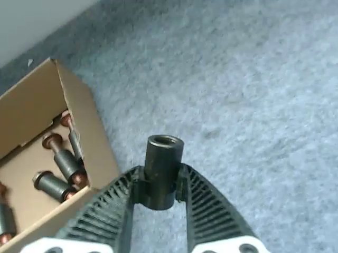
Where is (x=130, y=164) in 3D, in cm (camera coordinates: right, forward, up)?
(-4.1, 22.1, -3.5)

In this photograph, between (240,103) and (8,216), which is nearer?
(240,103)

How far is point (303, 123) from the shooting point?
0.18 meters

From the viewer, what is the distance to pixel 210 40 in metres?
0.24

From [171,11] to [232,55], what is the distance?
4.11 inches

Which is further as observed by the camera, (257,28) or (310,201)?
(257,28)

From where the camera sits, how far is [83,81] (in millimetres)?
271

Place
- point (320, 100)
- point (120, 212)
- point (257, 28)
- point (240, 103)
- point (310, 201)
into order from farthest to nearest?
1. point (257, 28)
2. point (240, 103)
3. point (320, 100)
4. point (310, 201)
5. point (120, 212)

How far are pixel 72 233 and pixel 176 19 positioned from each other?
0.25 meters

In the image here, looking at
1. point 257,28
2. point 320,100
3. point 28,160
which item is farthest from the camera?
point 28,160

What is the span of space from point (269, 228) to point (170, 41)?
0.20 metres

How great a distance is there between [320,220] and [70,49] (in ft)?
1.11

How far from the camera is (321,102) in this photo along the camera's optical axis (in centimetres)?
17.8

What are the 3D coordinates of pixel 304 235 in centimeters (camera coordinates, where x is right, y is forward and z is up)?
(8.2, 15.1, -6.9)

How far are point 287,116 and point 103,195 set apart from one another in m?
0.15

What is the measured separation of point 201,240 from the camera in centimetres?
7.8

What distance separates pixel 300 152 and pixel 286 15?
0.421 feet

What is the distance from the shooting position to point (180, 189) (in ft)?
0.38

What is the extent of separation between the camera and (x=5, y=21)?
331mm

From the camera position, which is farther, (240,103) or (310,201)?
(240,103)

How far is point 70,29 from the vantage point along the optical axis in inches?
13.63

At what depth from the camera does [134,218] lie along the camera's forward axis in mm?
199

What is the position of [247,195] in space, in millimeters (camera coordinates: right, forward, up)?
(53, 173, -50)
